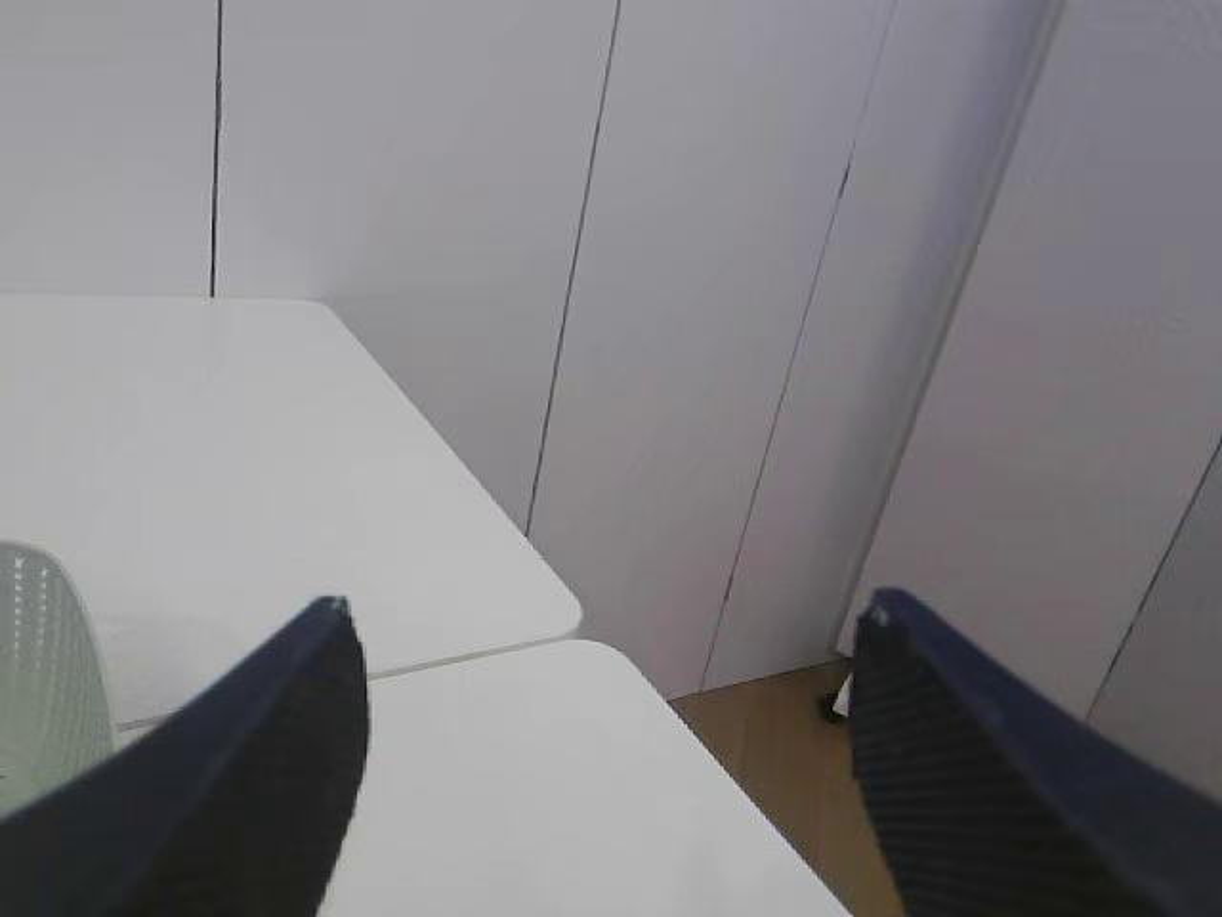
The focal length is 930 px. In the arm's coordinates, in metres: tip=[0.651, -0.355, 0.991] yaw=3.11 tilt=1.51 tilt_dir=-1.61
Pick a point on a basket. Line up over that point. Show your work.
Basket: pixel (37, 667)
Going straight down, the gripper lands: below the picture
Error right in the picture ≈ -0.188 m
Error up in the picture ≈ 0.195 m
Picture right, in the arm's axes = (cos(yaw), sin(yaw)) = (cos(3.11), sin(3.11)) = (-1.000, 0.032)
Picture up, in the arm's axes = (-sin(yaw), cos(yaw)) = (-0.032, -1.000)
Move = error right × picture right + error up × picture up = -0.188 × (-1.000, 0.032) + 0.195 × (-0.032, -1.000) = (0.182, -0.201) m
Target = tip + move = (0.651, -0.355) + (0.182, -0.201) = (0.833, -0.556) m
Distance to move = √(0.182² + (-0.201)²) = 0.271 m
Lined up before the move (within 0.02 m)? 0.271 ≥ 0.02, so no
